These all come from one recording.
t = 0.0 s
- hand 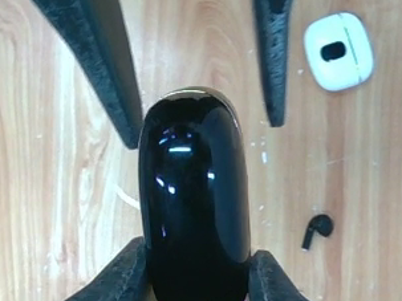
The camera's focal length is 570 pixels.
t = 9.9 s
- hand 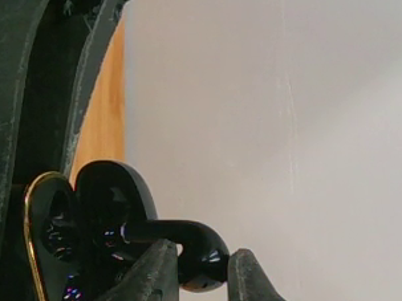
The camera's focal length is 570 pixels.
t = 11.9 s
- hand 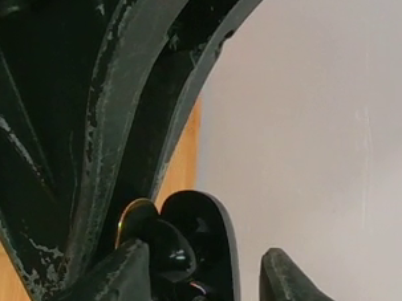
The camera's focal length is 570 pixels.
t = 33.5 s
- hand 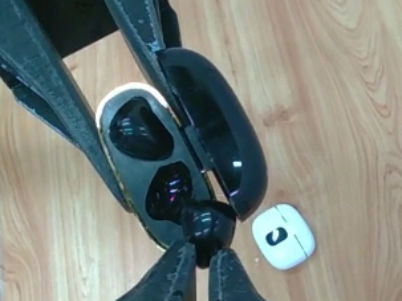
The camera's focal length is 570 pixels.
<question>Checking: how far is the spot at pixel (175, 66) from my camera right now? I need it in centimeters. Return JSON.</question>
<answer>{"result_cm": 16.0}</answer>
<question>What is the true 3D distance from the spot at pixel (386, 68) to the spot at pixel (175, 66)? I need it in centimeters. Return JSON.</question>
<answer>{"result_cm": 43.9}</answer>
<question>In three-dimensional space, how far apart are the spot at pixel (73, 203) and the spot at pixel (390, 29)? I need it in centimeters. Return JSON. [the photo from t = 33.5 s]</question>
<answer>{"result_cm": 35.6}</answer>
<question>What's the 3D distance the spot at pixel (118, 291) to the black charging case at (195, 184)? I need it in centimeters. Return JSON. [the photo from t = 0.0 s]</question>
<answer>{"result_cm": 2.6}</answer>
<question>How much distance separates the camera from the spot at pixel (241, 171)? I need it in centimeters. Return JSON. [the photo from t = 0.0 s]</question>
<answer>{"result_cm": 12.0}</answer>
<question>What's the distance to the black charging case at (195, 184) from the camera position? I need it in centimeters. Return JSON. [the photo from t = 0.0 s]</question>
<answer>{"result_cm": 11.5}</answer>
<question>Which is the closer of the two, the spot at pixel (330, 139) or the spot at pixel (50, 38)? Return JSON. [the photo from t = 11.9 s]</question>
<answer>{"result": "spot at pixel (50, 38)"}</answer>
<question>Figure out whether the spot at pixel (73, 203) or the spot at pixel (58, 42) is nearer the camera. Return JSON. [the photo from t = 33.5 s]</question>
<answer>{"result": "spot at pixel (58, 42)"}</answer>
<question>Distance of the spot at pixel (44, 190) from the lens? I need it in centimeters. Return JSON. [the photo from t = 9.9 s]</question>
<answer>{"result_cm": 15.0}</answer>
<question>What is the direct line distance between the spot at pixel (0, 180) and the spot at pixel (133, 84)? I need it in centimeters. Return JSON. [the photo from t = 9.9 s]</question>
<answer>{"result_cm": 66.6}</answer>
